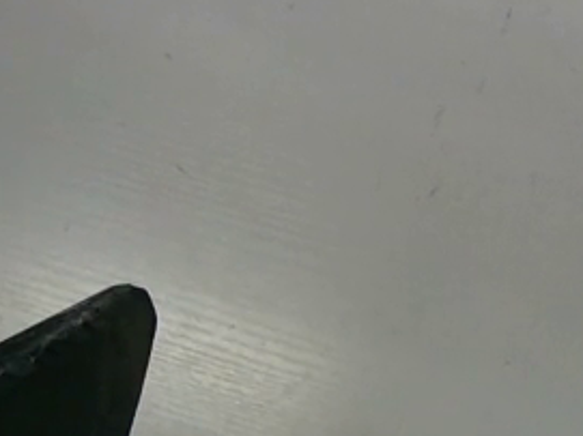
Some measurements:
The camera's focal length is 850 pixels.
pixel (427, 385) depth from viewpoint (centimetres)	37.4
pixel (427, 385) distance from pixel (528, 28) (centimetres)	18.9
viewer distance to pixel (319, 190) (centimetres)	39.4
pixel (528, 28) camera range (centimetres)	42.3
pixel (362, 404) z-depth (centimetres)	37.1
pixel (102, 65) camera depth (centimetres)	40.2
